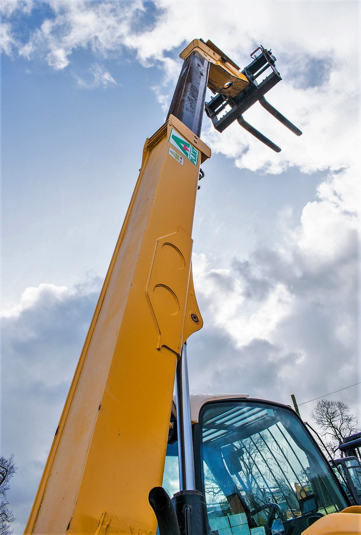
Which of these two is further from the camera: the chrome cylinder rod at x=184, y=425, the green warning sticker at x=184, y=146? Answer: The green warning sticker.
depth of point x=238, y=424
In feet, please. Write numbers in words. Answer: Ten feet.
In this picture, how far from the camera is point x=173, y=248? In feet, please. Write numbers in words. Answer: Eight feet.
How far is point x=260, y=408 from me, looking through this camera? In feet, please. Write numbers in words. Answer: Ten feet.
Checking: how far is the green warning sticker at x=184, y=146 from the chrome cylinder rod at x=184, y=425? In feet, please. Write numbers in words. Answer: Seven feet.
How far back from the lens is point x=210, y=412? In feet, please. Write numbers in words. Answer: Nine feet.
